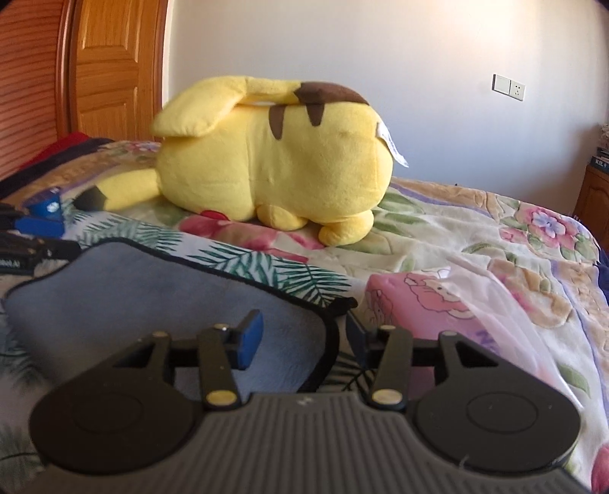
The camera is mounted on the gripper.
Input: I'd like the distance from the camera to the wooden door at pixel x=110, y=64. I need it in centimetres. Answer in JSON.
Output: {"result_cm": 95.8}
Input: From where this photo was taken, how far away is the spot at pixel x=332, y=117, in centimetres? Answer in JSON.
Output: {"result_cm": 34.1}
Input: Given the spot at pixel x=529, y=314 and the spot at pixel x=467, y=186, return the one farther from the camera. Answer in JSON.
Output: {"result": "spot at pixel x=467, y=186"}
